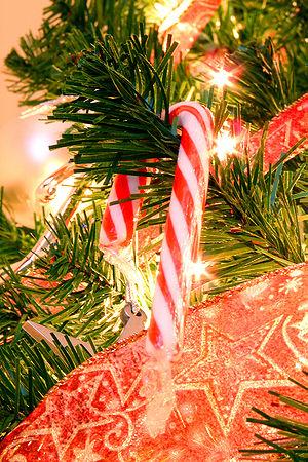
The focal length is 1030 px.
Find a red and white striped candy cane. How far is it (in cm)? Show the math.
Pixel: (182, 229)
Edges: (165, 354), (198, 104)
Apparent span = sqrt((198 - 165)^2 + (354 - 104)^2) = 252 px
Physical span ≈ 7.8 cm
Depth = focal length * physical span / apparent span = 1030 * 7.8 / 252 = 31.9 cm
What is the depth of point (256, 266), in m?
0.377
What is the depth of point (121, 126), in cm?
34.1
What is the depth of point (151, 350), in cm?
30.2
